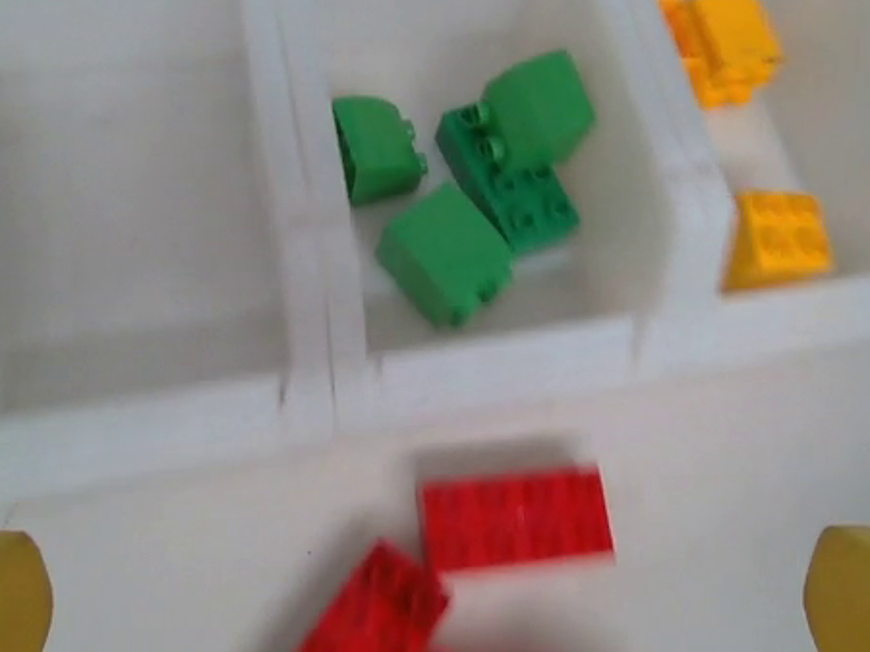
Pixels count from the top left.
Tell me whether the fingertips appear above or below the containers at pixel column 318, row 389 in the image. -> Below
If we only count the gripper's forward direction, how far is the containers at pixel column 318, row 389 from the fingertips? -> About 13.3cm
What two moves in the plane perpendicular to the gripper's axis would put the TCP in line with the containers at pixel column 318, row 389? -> Left 3.2cm, down 6.1cm
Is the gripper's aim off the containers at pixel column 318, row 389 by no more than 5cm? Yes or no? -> No
